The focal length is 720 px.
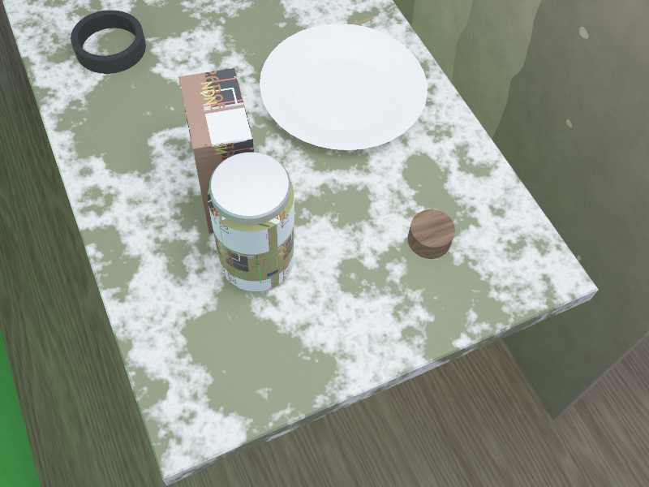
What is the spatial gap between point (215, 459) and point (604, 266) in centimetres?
74.7

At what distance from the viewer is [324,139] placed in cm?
89.0

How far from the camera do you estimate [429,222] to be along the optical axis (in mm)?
821

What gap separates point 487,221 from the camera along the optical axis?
2.808 feet

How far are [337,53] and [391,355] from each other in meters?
0.434

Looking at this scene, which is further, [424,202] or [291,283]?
[424,202]

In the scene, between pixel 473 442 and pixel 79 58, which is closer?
pixel 79 58

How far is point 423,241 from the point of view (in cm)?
80.8

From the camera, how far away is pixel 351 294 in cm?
80.1

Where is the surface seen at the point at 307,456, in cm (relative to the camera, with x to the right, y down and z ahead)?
(-3.4, 43.9, 148.2)

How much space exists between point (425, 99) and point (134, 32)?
408 millimetres

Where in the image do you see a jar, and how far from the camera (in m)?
(253, 220), 0.672 m

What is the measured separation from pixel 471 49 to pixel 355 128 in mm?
510

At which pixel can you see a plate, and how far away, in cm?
(343, 87), 95.0 cm

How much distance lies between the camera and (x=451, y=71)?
55.83 inches

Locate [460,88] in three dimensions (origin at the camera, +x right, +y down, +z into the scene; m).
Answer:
(0.266, -0.303, 1.410)

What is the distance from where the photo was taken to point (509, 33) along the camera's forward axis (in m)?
1.193

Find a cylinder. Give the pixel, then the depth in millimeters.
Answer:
(431, 234), 813 millimeters

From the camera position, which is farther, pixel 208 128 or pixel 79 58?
pixel 79 58

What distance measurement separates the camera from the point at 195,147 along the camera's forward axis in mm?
696
